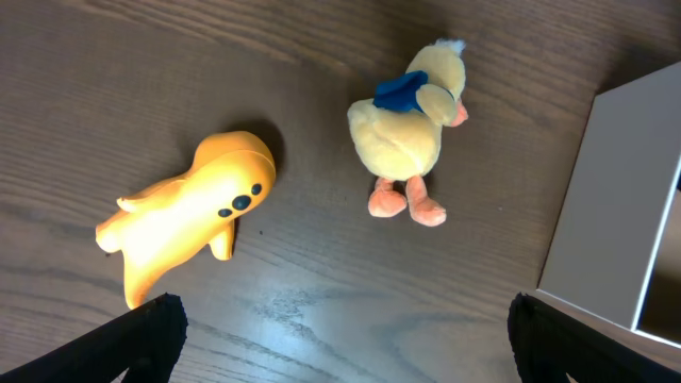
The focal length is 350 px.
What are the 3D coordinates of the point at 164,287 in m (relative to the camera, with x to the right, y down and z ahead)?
(-0.158, 0.085, 0.303)

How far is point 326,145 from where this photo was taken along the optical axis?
1.012 ft

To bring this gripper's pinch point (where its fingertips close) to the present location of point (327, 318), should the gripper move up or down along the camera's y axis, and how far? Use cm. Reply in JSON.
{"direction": "down", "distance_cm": 7.8}

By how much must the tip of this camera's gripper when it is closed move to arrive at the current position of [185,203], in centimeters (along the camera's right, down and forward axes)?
(-11.0, -2.5, 14.7)

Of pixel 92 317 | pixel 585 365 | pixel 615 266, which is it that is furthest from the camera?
pixel 92 317

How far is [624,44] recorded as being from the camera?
1.034 feet

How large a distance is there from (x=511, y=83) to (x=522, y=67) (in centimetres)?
1.9

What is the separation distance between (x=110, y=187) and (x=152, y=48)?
0.130 m

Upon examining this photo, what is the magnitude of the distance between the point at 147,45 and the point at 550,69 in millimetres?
366

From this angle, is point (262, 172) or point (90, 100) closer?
point (262, 172)

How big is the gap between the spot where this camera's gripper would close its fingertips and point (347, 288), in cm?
21.7

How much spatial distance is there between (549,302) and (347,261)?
0.186 metres

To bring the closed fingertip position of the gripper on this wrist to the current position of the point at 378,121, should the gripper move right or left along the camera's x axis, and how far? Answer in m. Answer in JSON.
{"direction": "right", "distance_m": 0.026}

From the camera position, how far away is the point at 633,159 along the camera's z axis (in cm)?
25.2

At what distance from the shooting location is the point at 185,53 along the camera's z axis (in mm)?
308

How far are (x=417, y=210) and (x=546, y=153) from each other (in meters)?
0.144

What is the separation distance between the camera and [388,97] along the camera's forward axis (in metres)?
0.259

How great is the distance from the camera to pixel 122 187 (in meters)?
0.305

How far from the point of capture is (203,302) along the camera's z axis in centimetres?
30.4

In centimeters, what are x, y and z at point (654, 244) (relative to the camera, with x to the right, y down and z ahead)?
(19.8, 3.3, 21.7)

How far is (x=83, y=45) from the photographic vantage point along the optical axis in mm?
307

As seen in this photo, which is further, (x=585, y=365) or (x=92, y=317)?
(x=92, y=317)

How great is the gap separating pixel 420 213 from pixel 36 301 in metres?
0.341

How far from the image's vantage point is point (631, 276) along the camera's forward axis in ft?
0.744

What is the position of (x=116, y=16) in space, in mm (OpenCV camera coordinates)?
(-204, -158, 308)

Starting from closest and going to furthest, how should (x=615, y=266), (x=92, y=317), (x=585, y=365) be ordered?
(x=585, y=365) → (x=615, y=266) → (x=92, y=317)
